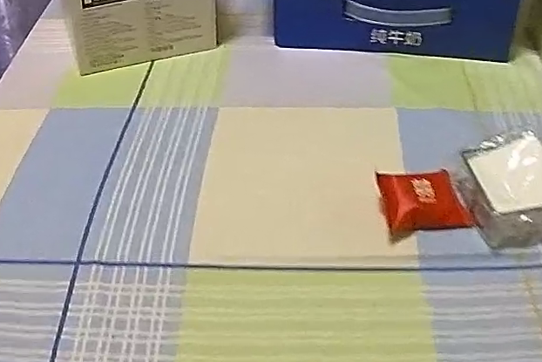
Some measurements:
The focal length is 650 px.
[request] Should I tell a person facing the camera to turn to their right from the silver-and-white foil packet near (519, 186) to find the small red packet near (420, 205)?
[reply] Yes.
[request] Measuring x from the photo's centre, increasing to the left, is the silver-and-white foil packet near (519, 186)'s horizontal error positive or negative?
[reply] Negative.
